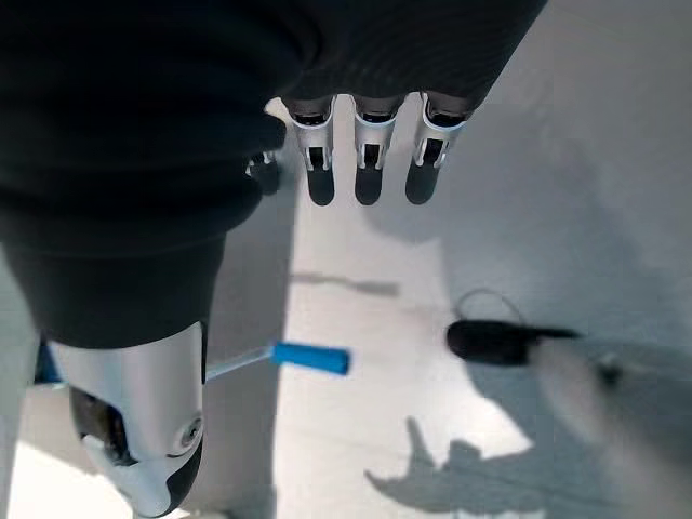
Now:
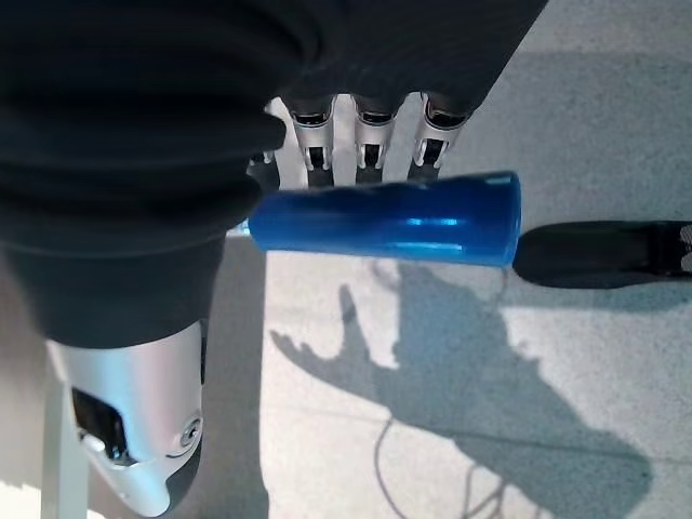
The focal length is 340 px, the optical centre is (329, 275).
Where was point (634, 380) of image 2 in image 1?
[520, 433]
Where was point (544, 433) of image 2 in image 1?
[460, 468]
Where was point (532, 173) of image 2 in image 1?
[455, 285]
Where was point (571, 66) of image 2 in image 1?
[481, 216]
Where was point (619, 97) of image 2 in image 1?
[511, 239]
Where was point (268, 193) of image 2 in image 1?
on the gripper
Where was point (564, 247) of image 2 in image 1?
[472, 338]
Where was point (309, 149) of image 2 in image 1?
on the gripper
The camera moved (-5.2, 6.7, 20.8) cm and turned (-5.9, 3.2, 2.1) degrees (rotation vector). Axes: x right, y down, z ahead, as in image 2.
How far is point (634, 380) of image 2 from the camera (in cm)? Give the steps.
Match in image 1: (520, 433)
Lens distortion: small
Without the rotation = (520, 433) rotated by (5.9, -3.2, -2.1) degrees = (494, 382)
Parallax in x = 494 - 634 = -140 px
Pixels from centre = 494 - 329 = 165 px
Depth = (focal length × move right - pixels from centre × move ahead) / parallax = (340 × (-5.2) - 165 × 20.8) / (-140) = (-1768 - 3432) / (-140) = -5200 / (-140) = 37.1 cm
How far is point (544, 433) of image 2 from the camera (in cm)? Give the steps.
Match in image 1: (460, 468)
Lens distortion: small
Without the rotation = (460, 468) rotated by (5.9, -3.2, -2.1) degrees = (439, 417)
Parallax in x = 439 - 544 = -105 px
Pixels from centre = 439 - 329 = 110 px
Depth = (focal length × move right - pixels from centre × move ahead) / parallax = (340 × (-5.2) - 110 × 20.8) / (-105) = (-1768 - 2288) / (-105) = -4056 / (-105) = 38.6 cm
